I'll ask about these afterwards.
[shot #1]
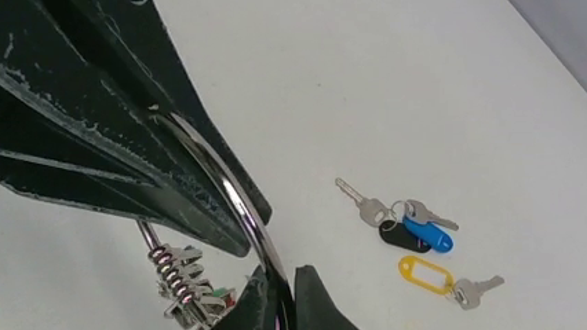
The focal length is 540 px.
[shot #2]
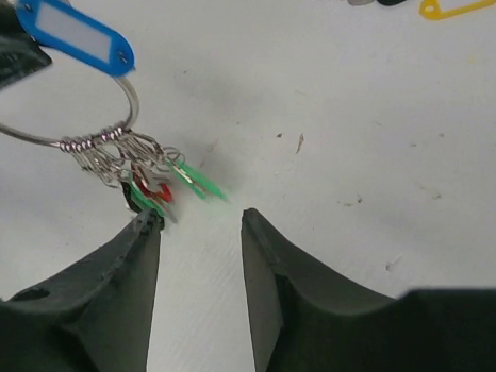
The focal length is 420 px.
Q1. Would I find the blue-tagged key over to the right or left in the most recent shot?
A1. left

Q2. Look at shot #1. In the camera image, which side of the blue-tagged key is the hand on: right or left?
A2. left

